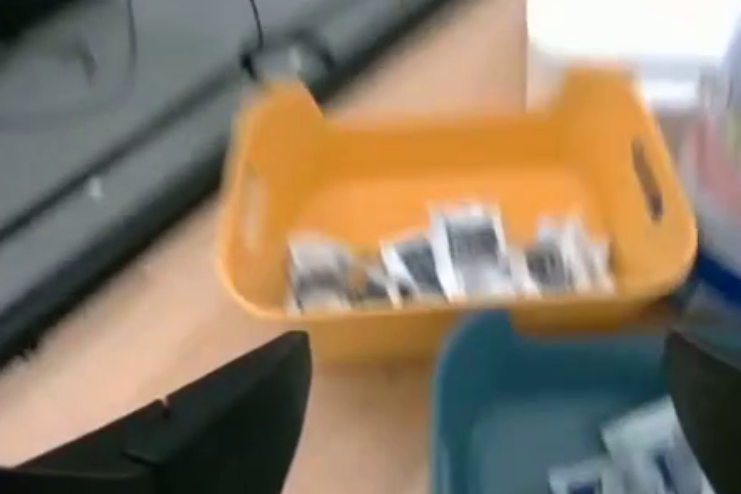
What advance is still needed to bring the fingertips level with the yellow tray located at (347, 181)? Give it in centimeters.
23.0cm.
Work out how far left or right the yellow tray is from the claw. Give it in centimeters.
Left by 6.4cm.
